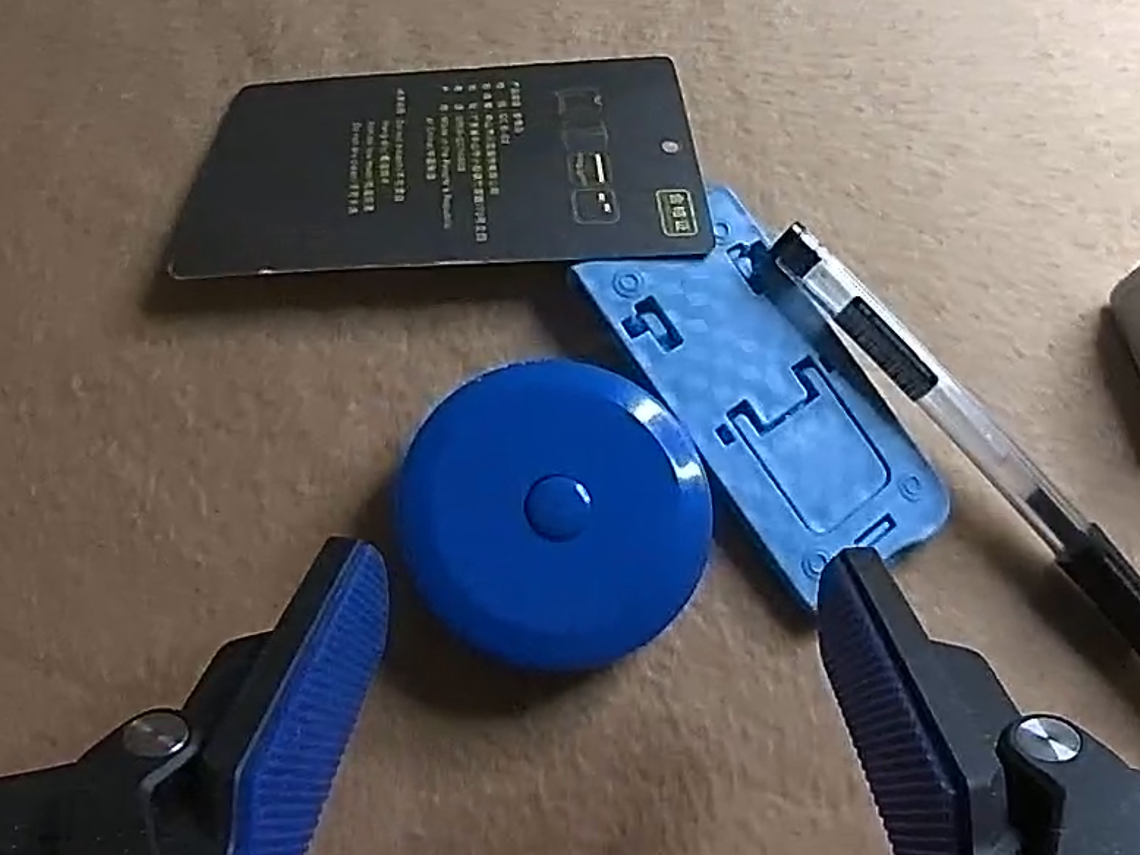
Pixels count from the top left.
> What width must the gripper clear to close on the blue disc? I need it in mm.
49
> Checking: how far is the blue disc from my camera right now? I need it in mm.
136
